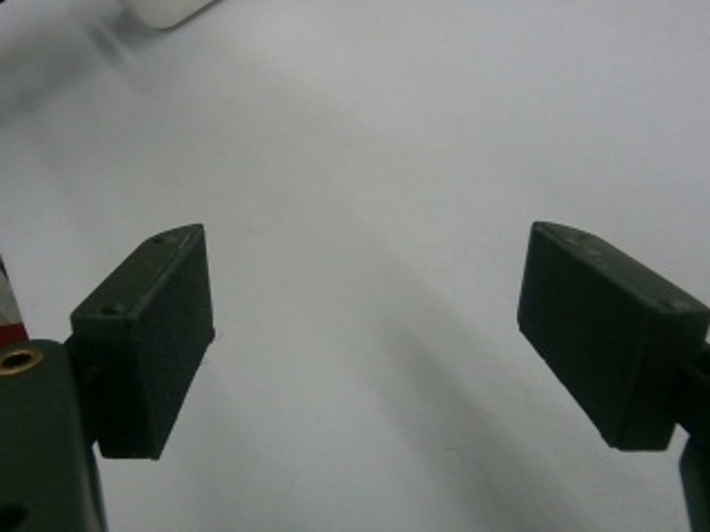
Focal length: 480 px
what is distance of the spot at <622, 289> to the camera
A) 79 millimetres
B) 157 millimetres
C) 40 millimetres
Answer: A)
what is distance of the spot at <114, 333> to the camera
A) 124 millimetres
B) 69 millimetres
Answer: B)
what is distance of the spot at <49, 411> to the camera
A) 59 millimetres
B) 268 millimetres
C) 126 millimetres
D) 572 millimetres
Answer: A)
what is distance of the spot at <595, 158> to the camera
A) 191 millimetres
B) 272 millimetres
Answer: A)
